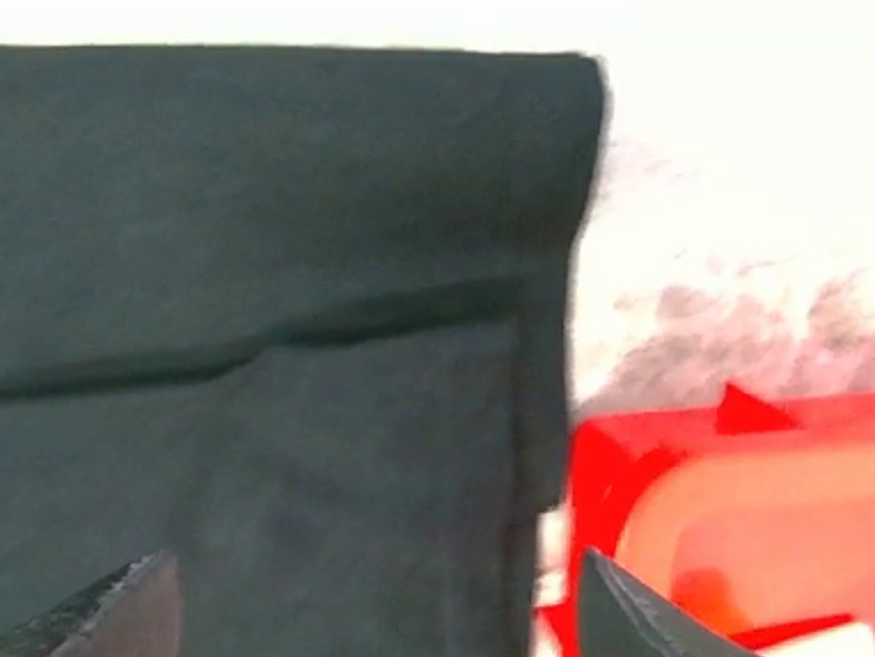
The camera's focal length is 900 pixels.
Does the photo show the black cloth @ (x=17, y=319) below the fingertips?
No.

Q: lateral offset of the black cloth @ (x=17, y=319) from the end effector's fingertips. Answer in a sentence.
The side-to-side move that centers the gripper on the black cloth is 91 mm to the left.

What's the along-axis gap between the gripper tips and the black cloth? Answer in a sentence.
Along the tool axis, the black cloth sits beyond the tool tip by 86 mm.

